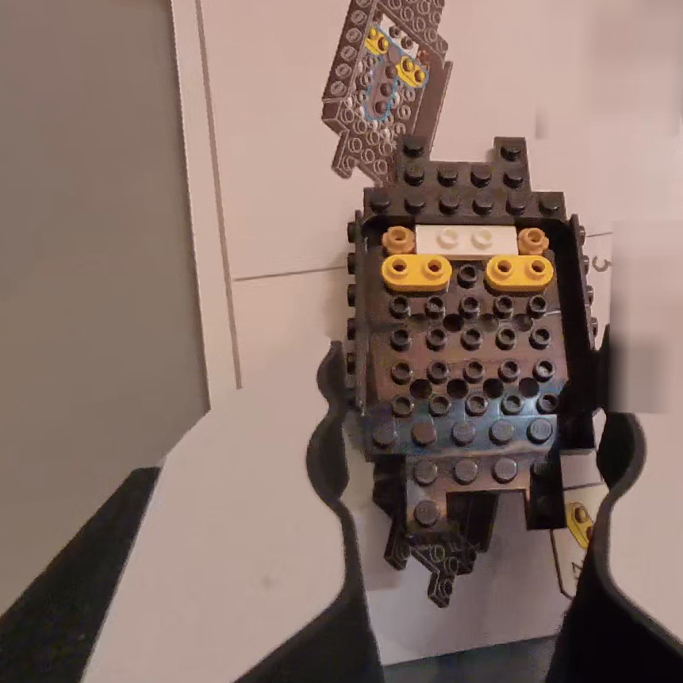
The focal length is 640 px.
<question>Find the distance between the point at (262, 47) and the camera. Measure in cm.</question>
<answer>17.9 cm.</answer>
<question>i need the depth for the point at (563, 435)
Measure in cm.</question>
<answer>13.1 cm.</answer>
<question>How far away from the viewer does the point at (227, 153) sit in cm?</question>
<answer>17.4 cm.</answer>
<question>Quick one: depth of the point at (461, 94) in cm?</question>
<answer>16.9 cm.</answer>
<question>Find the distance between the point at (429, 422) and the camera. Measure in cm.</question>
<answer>13.3 cm.</answer>
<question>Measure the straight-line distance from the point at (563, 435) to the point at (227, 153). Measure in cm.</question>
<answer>10.9 cm.</answer>
